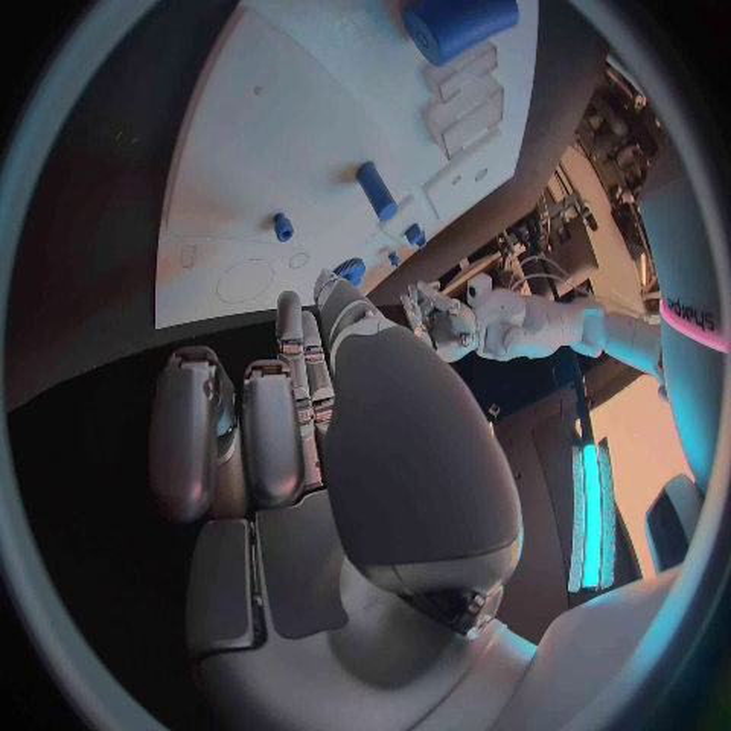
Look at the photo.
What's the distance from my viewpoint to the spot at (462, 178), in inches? 8.0
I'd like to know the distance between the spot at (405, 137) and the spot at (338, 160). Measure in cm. 6.6
